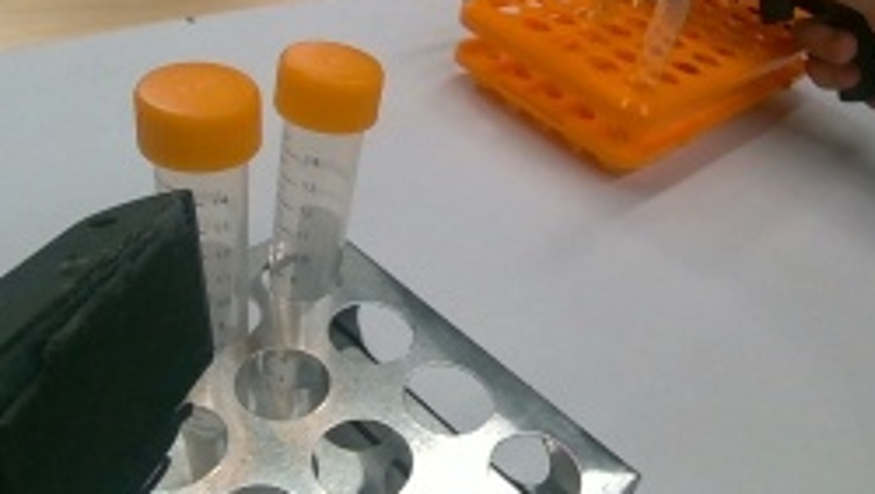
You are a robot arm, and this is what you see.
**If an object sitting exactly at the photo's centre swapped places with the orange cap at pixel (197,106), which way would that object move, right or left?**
Left.

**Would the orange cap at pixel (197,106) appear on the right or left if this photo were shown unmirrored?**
Left.

